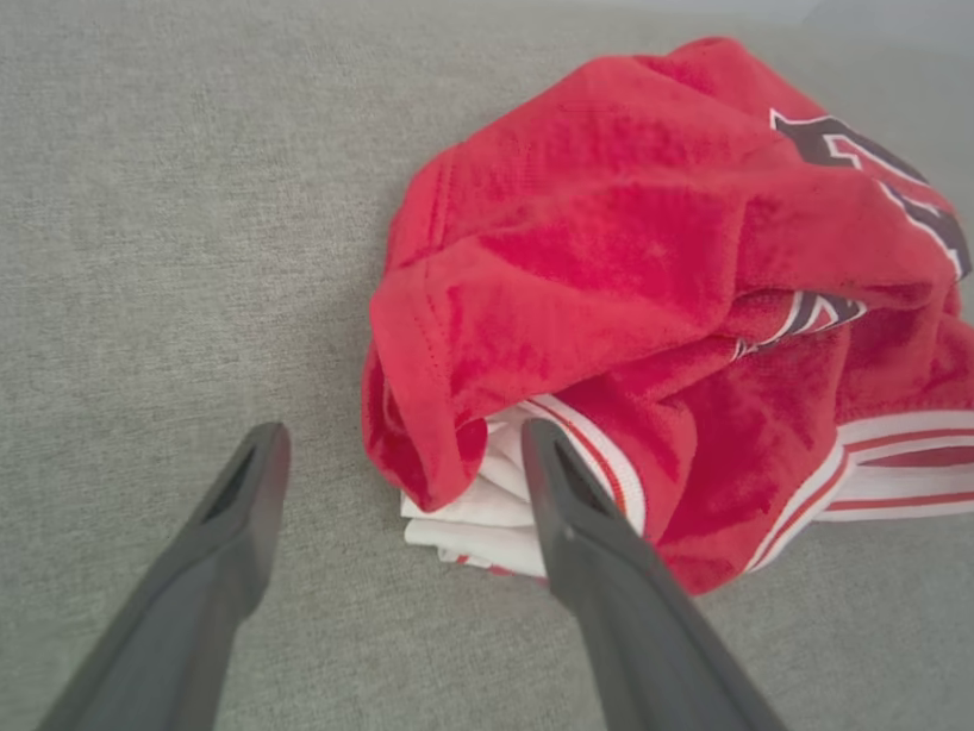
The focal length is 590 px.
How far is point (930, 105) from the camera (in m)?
0.36
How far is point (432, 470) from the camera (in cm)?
14.8
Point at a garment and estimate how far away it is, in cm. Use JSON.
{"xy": [667, 274], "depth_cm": 16.8}
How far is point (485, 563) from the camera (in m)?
0.17
